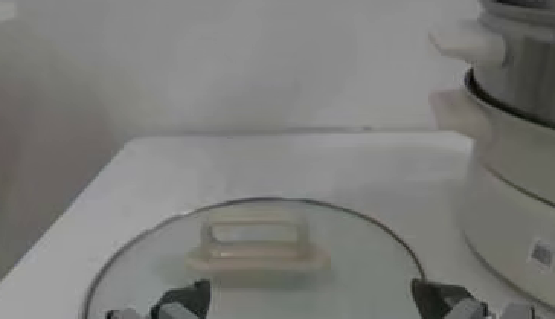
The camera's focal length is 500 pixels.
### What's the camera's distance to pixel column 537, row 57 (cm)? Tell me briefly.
The depth is 32.6 centimetres.

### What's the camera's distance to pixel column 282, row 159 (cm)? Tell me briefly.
Close to 66.8 centimetres.

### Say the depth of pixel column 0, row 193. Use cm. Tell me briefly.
The camera is 85.0 centimetres from pixel column 0, row 193.

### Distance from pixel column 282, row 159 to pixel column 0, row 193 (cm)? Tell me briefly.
It comes to 51.2 centimetres.

